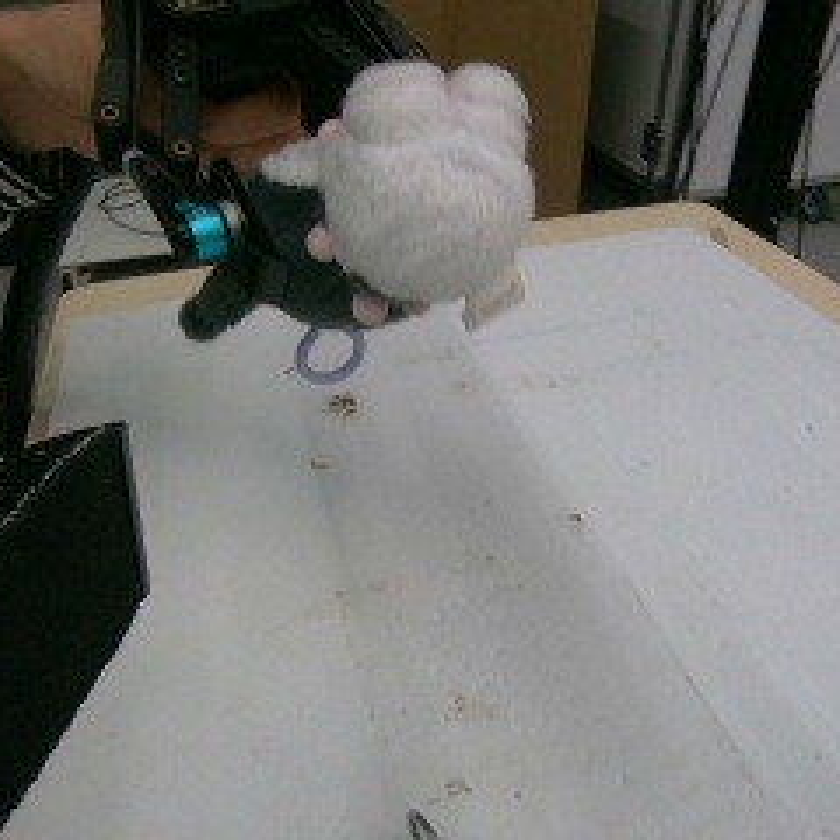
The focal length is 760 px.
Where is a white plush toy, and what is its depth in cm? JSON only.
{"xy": [418, 169], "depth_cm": 16.5}
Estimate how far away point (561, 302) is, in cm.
54.7
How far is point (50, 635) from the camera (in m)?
0.069
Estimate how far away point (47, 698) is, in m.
0.069
